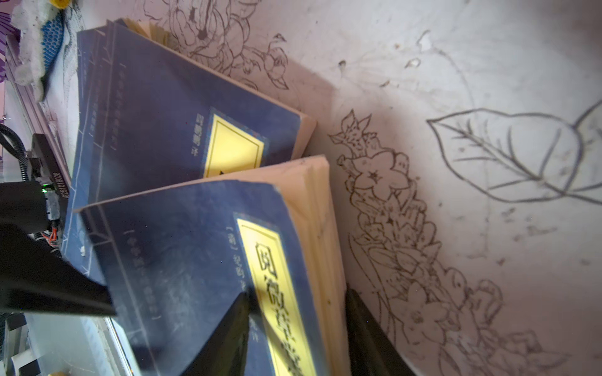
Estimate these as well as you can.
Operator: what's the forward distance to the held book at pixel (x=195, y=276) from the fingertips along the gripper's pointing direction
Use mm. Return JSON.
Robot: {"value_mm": 12}
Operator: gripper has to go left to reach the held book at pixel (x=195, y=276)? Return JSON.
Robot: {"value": true}
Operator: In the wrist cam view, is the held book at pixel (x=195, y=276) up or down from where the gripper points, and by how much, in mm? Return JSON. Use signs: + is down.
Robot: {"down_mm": -3}
